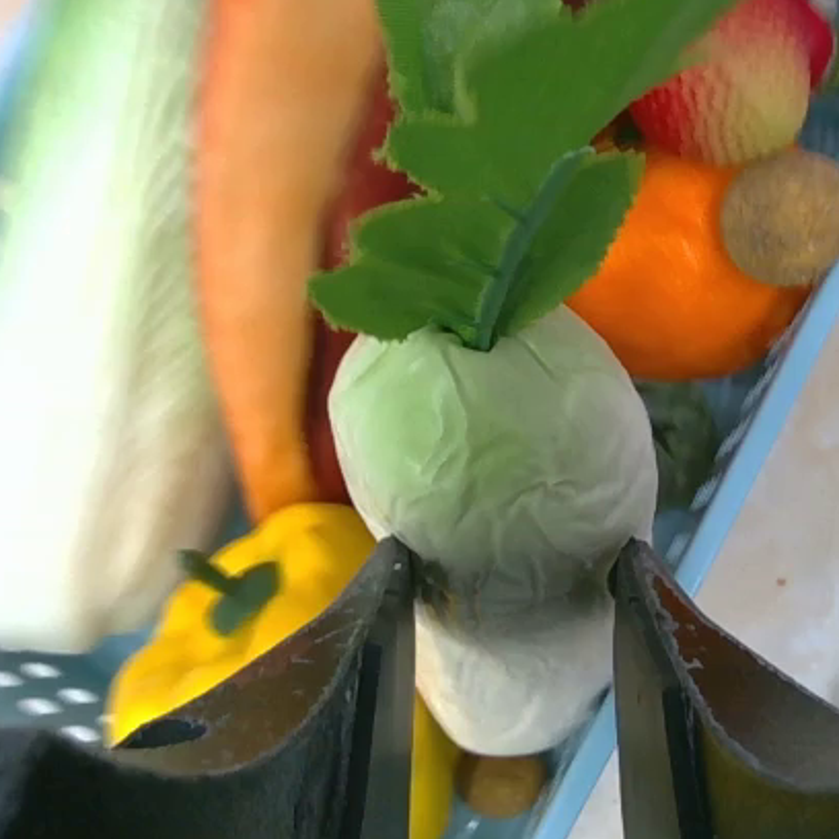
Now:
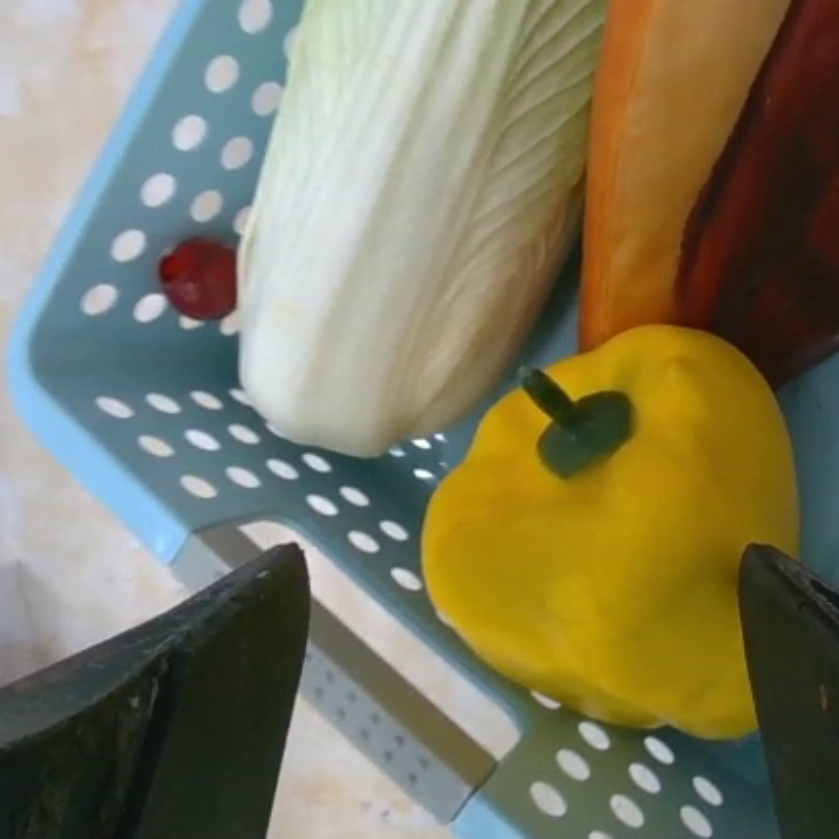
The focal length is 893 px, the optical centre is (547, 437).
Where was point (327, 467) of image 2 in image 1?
[53, 673]
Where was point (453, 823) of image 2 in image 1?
out of view
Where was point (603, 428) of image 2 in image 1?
[256, 591]
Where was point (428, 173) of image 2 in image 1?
[83, 406]
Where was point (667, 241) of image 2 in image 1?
[285, 437]
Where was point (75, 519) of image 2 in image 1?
out of view
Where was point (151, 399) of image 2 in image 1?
out of view
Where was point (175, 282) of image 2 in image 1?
out of view
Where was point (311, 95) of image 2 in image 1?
out of view
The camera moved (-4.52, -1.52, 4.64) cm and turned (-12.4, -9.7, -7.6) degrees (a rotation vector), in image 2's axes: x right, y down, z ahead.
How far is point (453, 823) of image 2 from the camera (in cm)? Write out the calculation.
Same point in image 1: out of view, so can't triangulate
Depth: about 17.0 cm
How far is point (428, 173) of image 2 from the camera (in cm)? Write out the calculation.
Same point in image 1: (83, 406)
Lens distortion: small
Without the rotation = (83, 406) rotated by (12.4, 9.7, 7.6) degrees = (268, 167)
Parallax in x = 268 - 428 = -160 px
Pixels from centre = 268 - 547 = -279 px
Depth = (focal length * move right - pixels from centre * move ahead) / parallax = (893 * (-4.52) - (-279) * 4.64) / (-160) = (-4036.36 - (-1294.56)) / (-160) = -2741.8 / (-160) = 17.1 cm
